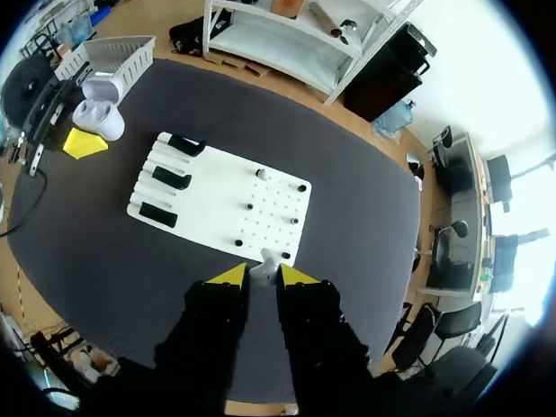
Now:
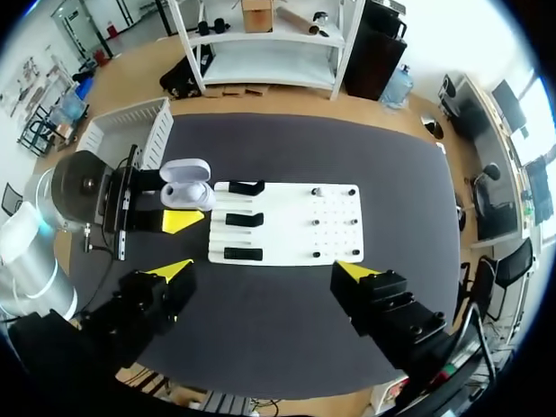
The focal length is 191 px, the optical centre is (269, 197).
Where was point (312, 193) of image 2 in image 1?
[256, 173]
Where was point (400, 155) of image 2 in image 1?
[372, 172]
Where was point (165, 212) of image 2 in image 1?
[73, 130]
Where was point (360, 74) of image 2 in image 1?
[363, 92]
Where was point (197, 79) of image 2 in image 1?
[204, 40]
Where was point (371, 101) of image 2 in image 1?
[363, 120]
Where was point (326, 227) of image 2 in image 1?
[259, 216]
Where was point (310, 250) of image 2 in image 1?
[233, 236]
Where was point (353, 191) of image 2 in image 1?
[303, 187]
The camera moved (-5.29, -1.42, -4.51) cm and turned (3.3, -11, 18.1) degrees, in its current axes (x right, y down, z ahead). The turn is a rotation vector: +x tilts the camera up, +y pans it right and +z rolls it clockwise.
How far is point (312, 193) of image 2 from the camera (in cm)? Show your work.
In image 1: (256, 173)
Lens distortion: small
Corrected for the turn = (256, 173) rotated by (-3.3, 11, -18.1) degrees = (287, 183)
Disparity in x = 287 - 312 = -25 px
Pixels from centre = 287 - 269 = 18 px
Depth = (focal length · move right - pixels from centre · move ahead) / disparity = (191 · (-5.29) - 18 · (-4.51)) / (-25) = (-1010.39 - (-81.18)) / (-25) = -929.21 / (-25) = 37.2 cm
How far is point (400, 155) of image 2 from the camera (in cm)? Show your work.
In image 1: (372, 172)
Lens distortion: too large to triangulate
Depth by eye ≈ 40.4 cm
